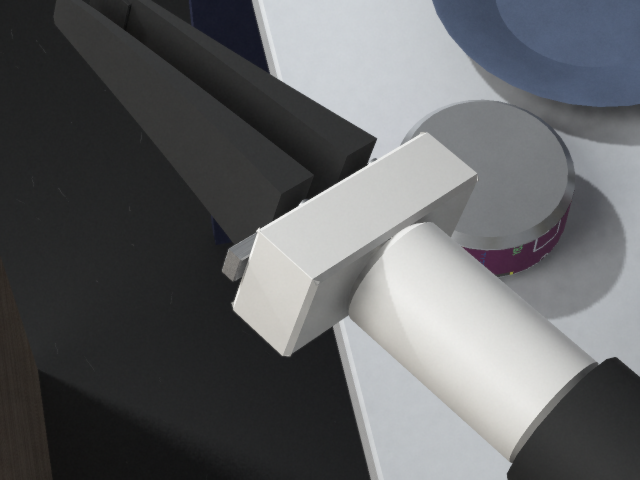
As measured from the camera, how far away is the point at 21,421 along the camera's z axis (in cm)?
124.4

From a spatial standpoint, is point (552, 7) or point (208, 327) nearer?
point (552, 7)

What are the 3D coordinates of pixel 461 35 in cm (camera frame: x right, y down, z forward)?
(7.2, -10.4, 79.9)

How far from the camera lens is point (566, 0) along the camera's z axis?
830 mm

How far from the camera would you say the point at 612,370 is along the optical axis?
469mm

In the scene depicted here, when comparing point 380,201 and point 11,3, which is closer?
point 380,201

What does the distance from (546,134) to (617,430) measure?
12.22 inches

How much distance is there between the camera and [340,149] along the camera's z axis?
20.21 inches

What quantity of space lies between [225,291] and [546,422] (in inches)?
43.22

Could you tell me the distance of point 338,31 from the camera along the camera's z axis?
82.4cm

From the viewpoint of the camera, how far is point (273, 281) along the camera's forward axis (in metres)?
0.484

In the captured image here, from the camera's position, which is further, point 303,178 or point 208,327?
point 208,327

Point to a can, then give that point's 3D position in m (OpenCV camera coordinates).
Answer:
(509, 183), at (0.088, -0.026, 0.732)

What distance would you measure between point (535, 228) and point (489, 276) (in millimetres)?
234

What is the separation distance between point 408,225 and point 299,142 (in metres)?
0.052

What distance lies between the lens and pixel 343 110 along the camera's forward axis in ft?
2.614

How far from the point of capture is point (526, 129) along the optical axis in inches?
29.45

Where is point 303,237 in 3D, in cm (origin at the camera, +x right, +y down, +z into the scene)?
(-0.5, -0.1, 48.1)
